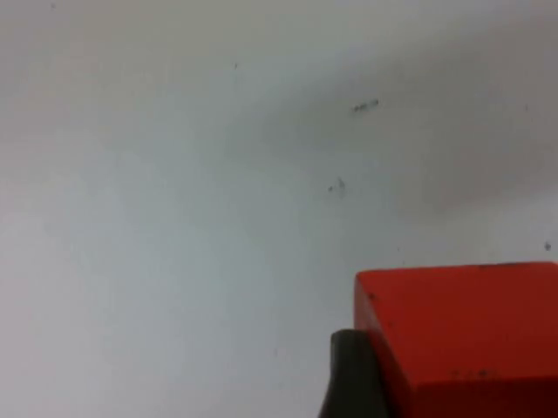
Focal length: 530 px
From the camera, how far is the surface at [238, 72]?
A: 10.3 centimetres B: 21.9 centimetres C: 4.9 centimetres
Answer:
B
Tell me how far into the scene the surface at [461, 405] sits, measured from the camera.
A: 14.5 centimetres B: 45.9 centimetres C: 25.8 centimetres D: 8.1 centimetres
Answer:
D
The surface at [335, 188] closer than 50 centimetres to the lens?
A: Yes B: No
Answer:
A
From this vantage point, how far off is the surface at [286, 175]?
A: 23.3 centimetres B: 11.8 centimetres C: 91.1 centimetres D: 46.1 centimetres
Answer:
A
What distance separates the surface at [37, 183] from the camera?
A: 10.7 centimetres B: 46.8 centimetres C: 22.3 centimetres D: 5.1 centimetres
Answer:
C
What depth would a depth sensor at the camera report for the surface at [498, 238]?
A: 25.2 centimetres B: 15.4 centimetres
Answer:
A
From the viewpoint of this shot, is the surface at [254, 260] under 10 centimetres away?
A: No B: Yes
Answer:
A
